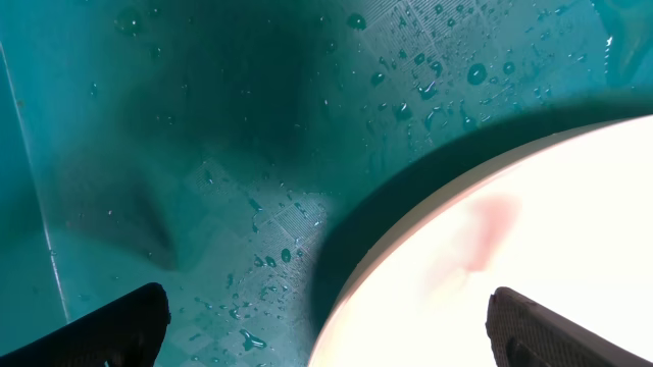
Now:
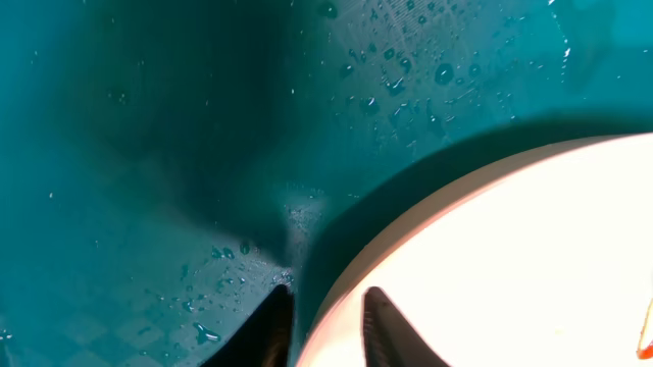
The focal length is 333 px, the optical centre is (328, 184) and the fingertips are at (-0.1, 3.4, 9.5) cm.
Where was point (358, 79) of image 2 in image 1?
[389, 85]
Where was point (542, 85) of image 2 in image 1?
[583, 77]
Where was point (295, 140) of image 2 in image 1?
[330, 149]
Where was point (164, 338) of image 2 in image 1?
[213, 345]
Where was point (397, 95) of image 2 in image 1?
[429, 99]
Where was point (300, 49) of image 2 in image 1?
[331, 61]
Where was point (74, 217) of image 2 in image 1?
[130, 230]
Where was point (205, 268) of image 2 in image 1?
[249, 276]
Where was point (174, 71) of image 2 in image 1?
[215, 92]
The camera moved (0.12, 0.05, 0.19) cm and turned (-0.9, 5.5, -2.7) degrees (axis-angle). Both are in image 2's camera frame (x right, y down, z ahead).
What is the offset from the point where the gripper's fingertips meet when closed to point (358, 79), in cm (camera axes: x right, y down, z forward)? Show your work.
Same point in image 1: (389, 85)
Lens distortion: small
Without the rotation = (389, 85) rotated by (0.9, -5.5, 2.7) degrees = (361, 83)
Parallax in y = 83 - 79 = 4 px, too small to triangulate
Depth by eye ≈ 8.4 cm
Right of the camera = (x - centre x) × depth / focal length = (358 - 328) × 8.4 / 333 = 0.8 cm
Down from the camera = (y - centre y) × depth / focal length = (79 - 184) × 8.4 / 333 = -2.6 cm
From the fingertips = (right, down, depth) - fingertips = (0.8, -2.6, 8.4) - (-0.1, 3.4, 9.5) = (0.9, -6.0, -1.1) cm
Between the fingers? no
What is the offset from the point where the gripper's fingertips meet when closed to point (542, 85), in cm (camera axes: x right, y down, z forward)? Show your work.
Same point in image 1: (583, 77)
Lens distortion: small
Without the rotation = (583, 77) rotated by (0.9, -5.5, 2.7) degrees = (541, 89)
Parallax in y = 89 - 85 = 4 px, too small to triangulate
Depth by eye ≈ 8.9 cm
Right of the camera = (x - centre x) × depth / focal length = (542 - 328) × 8.9 / 333 = 5.7 cm
Down from the camera = (y - centre y) × depth / focal length = (85 - 184) × 8.9 / 333 = -2.6 cm
From the fingertips = (right, down, depth) - fingertips = (5.7, -2.6, 8.9) - (-0.1, 3.4, 9.5) = (5.8, -6.0, -0.6) cm
Between the fingers? no
